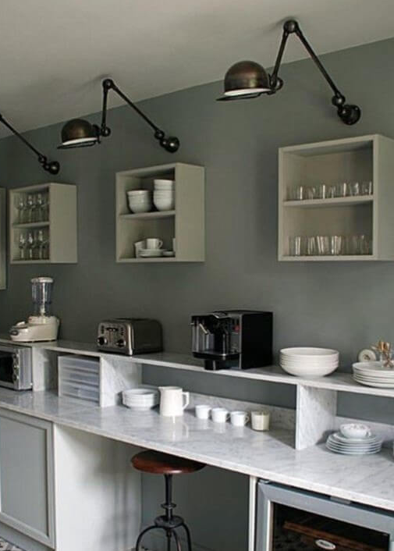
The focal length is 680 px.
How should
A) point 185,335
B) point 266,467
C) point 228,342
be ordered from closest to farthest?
1. point 266,467
2. point 228,342
3. point 185,335

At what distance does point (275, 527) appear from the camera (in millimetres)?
2432

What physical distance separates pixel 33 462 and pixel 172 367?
2.92 ft

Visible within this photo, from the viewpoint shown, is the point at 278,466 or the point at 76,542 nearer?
the point at 278,466

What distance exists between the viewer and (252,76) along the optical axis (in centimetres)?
233

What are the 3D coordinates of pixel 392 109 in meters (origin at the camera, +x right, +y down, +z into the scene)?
(0.78, -0.66, 2.75)

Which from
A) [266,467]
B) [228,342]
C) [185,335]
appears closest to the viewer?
[266,467]

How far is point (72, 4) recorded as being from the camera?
2433 millimetres

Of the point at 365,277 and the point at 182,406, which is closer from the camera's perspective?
the point at 365,277

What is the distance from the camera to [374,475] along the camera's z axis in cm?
236

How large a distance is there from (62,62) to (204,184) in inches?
34.9

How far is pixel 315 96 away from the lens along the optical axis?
3.01 metres

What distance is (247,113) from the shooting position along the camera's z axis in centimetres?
327

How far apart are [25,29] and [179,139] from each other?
1.10 m

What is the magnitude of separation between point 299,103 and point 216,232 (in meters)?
0.74

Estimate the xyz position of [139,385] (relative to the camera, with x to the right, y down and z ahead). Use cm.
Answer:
(-32, 61, 373)

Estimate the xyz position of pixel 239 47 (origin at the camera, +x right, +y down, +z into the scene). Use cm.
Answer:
(18, -96, 290)

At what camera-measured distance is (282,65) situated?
314 cm

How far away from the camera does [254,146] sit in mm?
3245

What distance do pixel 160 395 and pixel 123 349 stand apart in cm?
31

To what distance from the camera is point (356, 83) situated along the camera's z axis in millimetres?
2864

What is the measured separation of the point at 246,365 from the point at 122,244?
1.04 m

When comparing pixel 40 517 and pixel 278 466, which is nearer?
pixel 278 466
